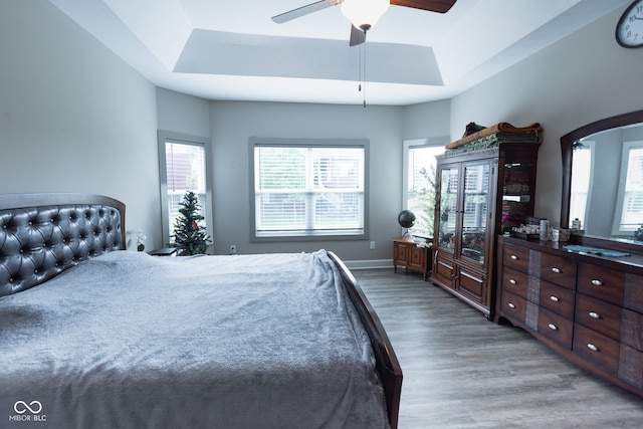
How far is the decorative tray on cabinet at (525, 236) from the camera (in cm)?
255.3
